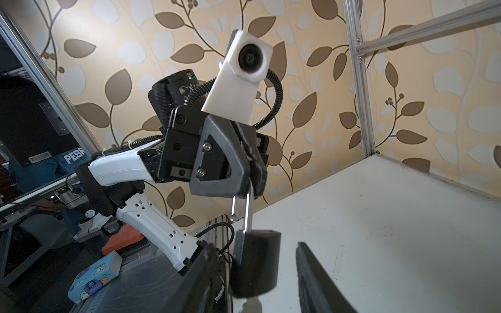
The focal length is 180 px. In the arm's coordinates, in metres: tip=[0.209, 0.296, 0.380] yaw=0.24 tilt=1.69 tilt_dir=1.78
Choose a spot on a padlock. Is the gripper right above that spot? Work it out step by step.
Padlock: pixel (254, 260)
Where the gripper would land: (254, 252)
Gap right in the image ≈ 0.000 m
Gap up in the image ≈ -0.005 m
Image right, in the arm's axes = (cos(yaw), sin(yaw)) = (cos(0.24), sin(0.24)) = (0.971, 0.238)
Image up, in the arm's axes = (-sin(yaw), cos(yaw)) = (-0.238, 0.971)
Move = gap right × image right + gap up × image up = 0.000 × (0.971, 0.238) + (-0.005) × (-0.238, 0.971) = (0.001, -0.005) m
New position = tip + move = (0.209, 0.296) + (0.001, -0.005) = (0.210, 0.291) m
Length of the move = √(0.001² + (-0.005)²) = 0.005 m
Lined up (within 0.02 m)? 0.005 < 0.02, so yes
